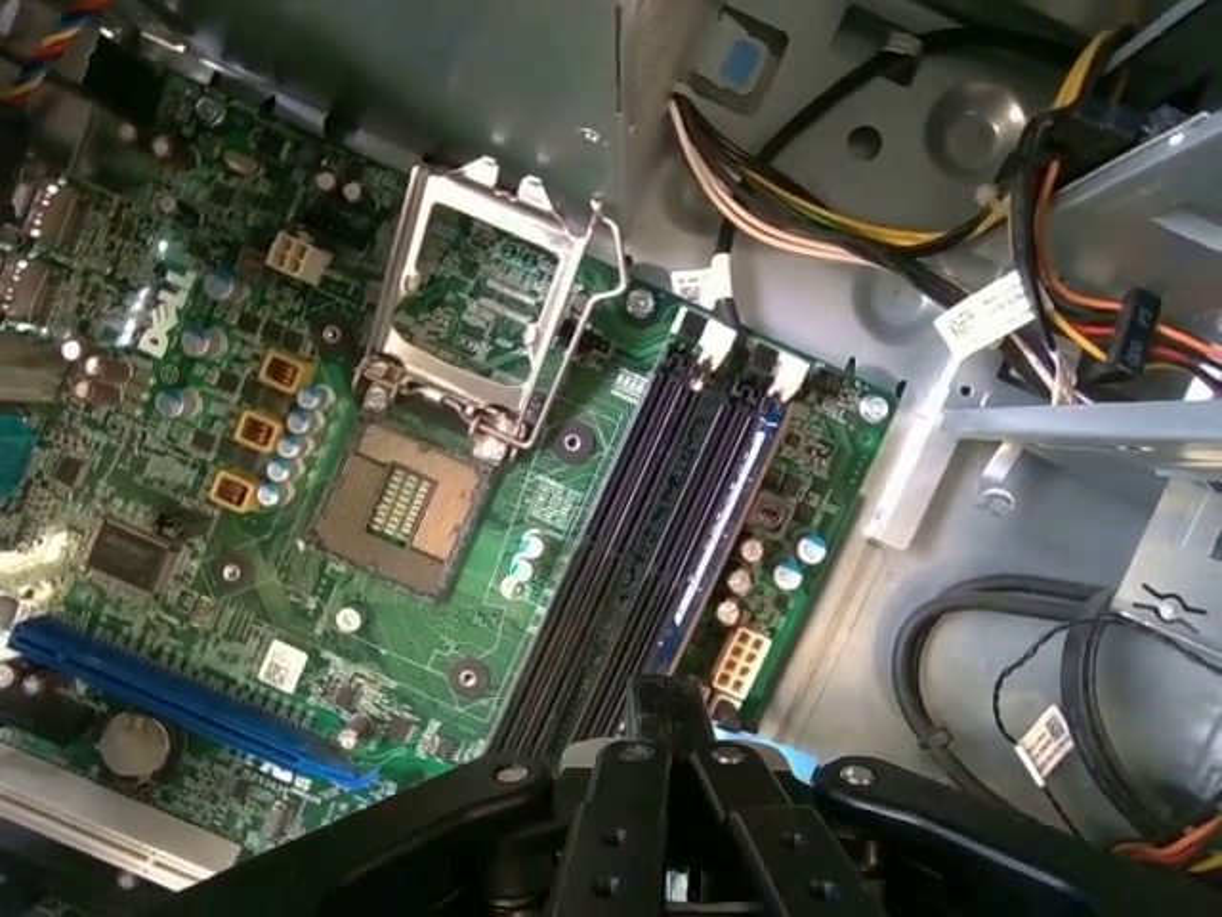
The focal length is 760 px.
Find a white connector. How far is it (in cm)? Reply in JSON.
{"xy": [739, 661], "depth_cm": 20.8}
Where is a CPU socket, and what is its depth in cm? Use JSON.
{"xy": [411, 501], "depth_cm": 21.6}
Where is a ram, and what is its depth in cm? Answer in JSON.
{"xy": [736, 505], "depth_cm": 18.7}
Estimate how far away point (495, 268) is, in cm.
21.3
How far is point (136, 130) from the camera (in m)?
0.200
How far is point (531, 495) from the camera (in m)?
0.216
